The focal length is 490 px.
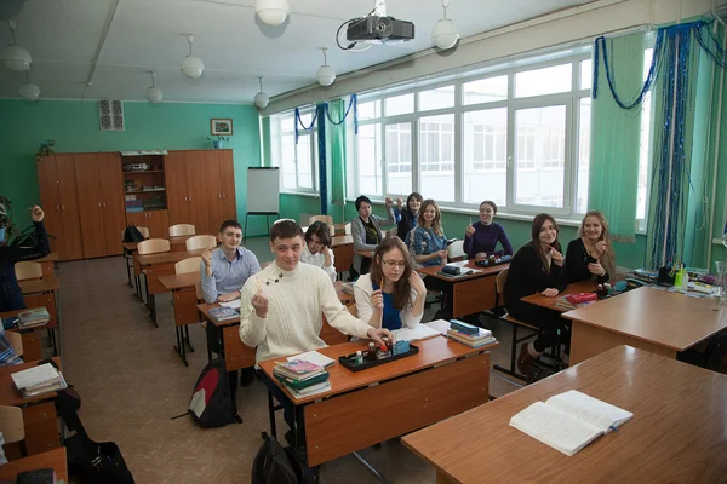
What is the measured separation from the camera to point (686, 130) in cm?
428

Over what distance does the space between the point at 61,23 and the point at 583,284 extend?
5.81 m

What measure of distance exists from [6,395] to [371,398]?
1838mm

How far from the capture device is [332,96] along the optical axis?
944cm

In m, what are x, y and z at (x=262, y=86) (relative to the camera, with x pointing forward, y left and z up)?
(9.88, 2.05, 3.16)

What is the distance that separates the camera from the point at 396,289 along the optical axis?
118 inches

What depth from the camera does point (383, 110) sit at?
344 inches

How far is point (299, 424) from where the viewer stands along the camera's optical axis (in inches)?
92.7

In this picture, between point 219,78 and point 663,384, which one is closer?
point 663,384

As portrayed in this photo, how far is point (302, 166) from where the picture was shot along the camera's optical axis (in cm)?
1162

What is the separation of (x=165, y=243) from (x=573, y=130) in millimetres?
5263

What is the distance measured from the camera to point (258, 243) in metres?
11.2

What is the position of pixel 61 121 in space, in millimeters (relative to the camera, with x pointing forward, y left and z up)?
(10195, 6337, 2527)

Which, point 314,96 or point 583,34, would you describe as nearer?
point 583,34

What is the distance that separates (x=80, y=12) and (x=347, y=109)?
5038 mm

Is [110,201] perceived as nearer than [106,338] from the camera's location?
No

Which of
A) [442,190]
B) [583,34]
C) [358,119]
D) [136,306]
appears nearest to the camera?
[583,34]

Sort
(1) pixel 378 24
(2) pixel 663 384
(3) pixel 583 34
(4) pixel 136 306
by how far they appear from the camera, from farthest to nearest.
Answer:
1. (4) pixel 136 306
2. (3) pixel 583 34
3. (1) pixel 378 24
4. (2) pixel 663 384

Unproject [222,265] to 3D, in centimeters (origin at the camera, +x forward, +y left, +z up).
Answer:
(413, 120, -20)

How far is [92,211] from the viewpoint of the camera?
10016mm

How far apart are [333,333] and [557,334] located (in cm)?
173

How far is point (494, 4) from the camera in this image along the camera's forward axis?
16.3 feet

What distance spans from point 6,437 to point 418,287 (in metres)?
2.17
